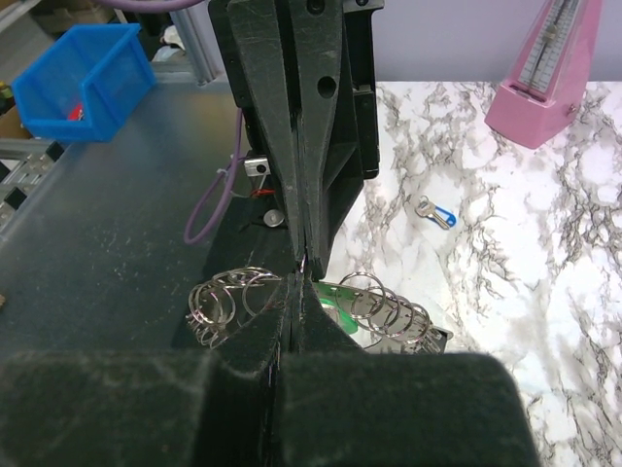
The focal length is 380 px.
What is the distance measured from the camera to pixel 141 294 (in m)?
0.504

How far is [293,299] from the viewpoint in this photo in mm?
118

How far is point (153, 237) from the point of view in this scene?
1.835 feet

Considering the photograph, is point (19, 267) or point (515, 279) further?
point (19, 267)

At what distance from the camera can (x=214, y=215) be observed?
0.516 meters

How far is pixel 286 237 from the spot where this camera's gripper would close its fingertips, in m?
0.376

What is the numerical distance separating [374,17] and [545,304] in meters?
0.522

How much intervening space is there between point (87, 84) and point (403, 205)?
21.92 inches

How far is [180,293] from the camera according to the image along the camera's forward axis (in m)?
0.495

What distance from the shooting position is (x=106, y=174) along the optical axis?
26.07 inches

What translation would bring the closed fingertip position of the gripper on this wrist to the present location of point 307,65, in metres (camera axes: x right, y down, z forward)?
(0.004, -0.092, 0.013)

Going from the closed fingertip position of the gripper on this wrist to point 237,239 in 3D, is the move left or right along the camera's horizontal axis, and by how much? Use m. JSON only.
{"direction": "left", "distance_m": 0.100}

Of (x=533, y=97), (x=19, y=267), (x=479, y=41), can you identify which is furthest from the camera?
(x=479, y=41)

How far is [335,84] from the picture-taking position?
0.164 meters

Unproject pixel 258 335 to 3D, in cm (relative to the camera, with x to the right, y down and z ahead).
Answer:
(-1.3, 2.3, 8.9)

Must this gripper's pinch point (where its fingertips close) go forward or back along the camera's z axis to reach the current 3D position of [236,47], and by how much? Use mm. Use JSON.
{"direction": "forward", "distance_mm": 29}

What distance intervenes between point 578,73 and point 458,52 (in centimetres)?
21.2

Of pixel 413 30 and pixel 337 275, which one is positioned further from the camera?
pixel 413 30

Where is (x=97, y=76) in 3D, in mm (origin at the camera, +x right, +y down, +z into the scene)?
(-374, -275, 654)

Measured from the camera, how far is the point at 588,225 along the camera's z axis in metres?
0.465

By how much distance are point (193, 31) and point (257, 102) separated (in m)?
0.680

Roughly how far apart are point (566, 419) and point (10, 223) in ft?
2.667

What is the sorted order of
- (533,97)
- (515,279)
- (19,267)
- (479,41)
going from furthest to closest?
1. (479,41)
2. (19,267)
3. (533,97)
4. (515,279)

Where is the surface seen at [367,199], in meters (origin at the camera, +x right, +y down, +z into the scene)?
(0.077, -0.051, 0.542)

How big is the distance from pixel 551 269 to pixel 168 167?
22.93 inches

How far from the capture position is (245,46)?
16.3 cm

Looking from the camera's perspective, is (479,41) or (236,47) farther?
(479,41)
